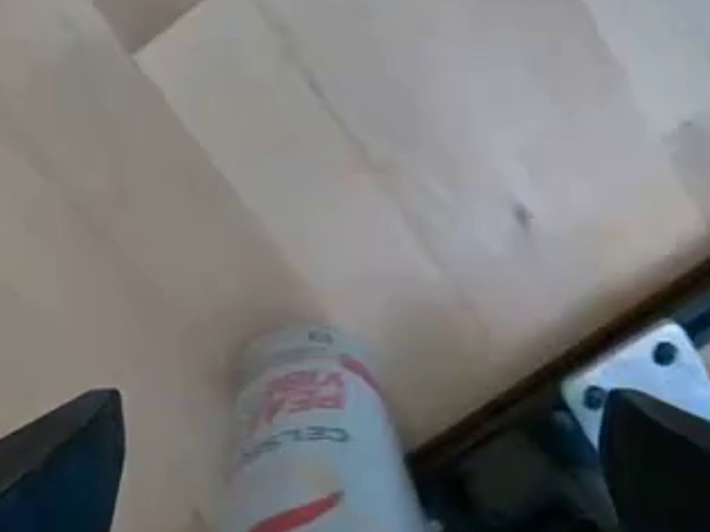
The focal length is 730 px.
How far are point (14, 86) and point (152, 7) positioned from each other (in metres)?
0.058

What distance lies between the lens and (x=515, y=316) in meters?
0.301

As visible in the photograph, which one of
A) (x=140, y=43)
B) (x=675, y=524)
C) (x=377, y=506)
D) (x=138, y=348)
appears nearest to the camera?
(x=675, y=524)

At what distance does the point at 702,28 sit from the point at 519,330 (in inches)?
5.14

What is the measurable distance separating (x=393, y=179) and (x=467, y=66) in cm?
4.9

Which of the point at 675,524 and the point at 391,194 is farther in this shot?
the point at 391,194

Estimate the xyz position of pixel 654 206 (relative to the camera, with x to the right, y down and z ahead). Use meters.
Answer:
(0.117, -0.023, 0.295)

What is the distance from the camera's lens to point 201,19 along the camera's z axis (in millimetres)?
261

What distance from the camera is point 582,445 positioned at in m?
0.269

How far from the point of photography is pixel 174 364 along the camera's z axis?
0.960 ft

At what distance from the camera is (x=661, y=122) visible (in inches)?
11.29

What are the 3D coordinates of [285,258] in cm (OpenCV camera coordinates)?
(-2.8, -0.3, 28.6)

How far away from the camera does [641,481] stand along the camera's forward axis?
0.100 m

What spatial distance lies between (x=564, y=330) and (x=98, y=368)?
0.191 meters

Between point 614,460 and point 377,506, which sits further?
point 377,506

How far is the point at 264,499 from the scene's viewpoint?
0.560 feet

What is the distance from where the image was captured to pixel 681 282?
0.303m

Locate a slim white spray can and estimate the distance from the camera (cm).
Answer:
(309, 503), 16.5 cm
